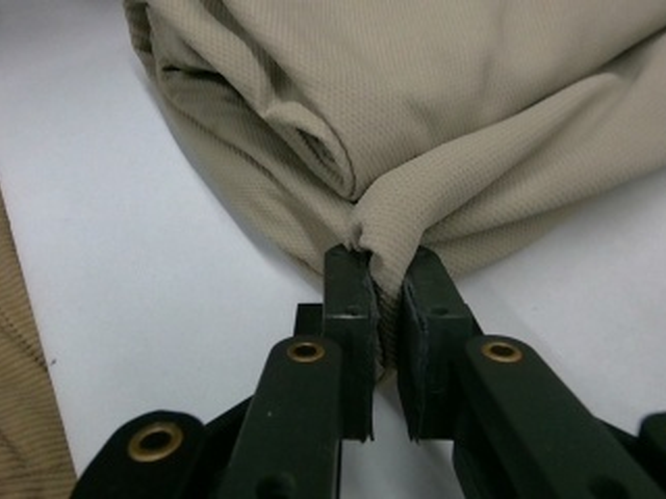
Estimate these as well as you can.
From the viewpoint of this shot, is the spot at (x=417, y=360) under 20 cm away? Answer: Yes.
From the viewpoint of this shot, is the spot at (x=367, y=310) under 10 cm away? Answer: Yes.
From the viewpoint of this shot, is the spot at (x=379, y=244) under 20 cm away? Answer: Yes.
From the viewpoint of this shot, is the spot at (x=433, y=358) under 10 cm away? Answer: Yes.
